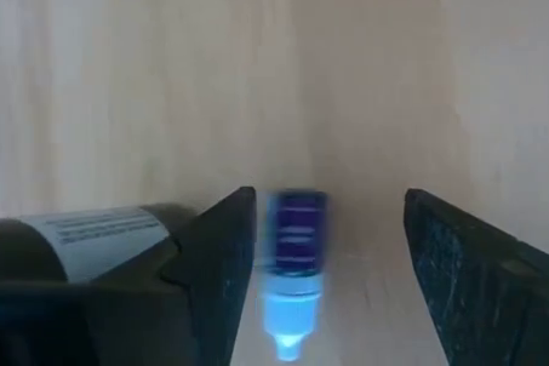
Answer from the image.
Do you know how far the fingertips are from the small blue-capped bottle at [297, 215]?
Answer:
Measured from the fingertips, the small blue-capped bottle at [297, 215] is 0.017 m away.
